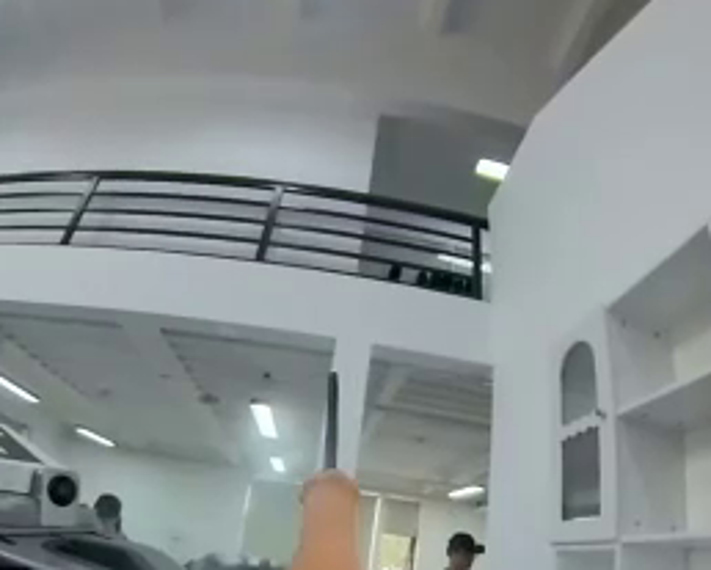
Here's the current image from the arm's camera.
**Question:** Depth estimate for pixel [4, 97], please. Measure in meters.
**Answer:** 3.82 m

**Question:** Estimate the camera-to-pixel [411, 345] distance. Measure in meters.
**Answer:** 2.49 m

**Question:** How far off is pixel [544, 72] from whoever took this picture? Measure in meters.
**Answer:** 4.22 m

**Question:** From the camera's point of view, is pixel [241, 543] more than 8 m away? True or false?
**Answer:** false

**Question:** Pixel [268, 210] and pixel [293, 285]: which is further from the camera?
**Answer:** pixel [268, 210]

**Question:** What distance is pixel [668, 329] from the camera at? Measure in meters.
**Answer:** 1.14 m

